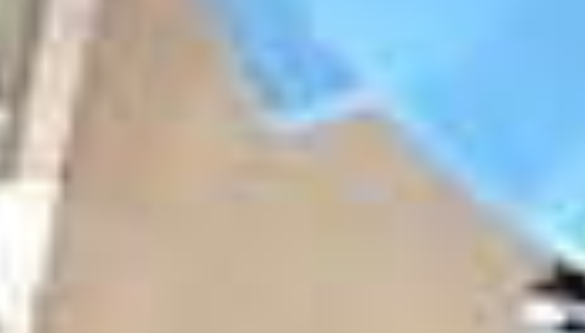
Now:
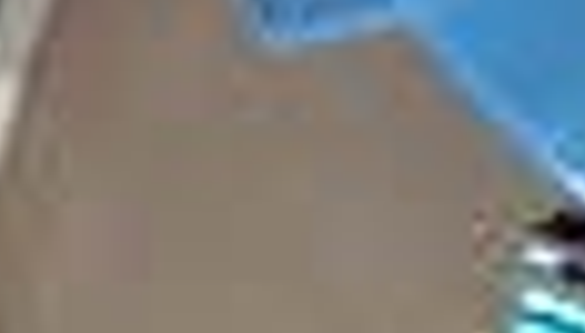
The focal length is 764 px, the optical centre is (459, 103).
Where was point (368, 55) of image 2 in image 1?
[366, 132]
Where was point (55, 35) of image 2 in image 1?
[79, 142]
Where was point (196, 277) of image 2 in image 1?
out of view
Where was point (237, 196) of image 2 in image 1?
[276, 275]
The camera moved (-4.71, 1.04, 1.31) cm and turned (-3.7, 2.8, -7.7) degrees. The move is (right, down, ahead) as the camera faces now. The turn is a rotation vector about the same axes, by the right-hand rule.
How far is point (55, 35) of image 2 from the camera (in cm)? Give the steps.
Match in image 1: (79, 142)
Lens distortion: too large to triangulate
Estimated depth: about 242.8 cm
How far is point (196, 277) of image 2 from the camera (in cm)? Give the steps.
Match in image 1: out of view, so can't triangulate
Estimated depth: about 216.5 cm
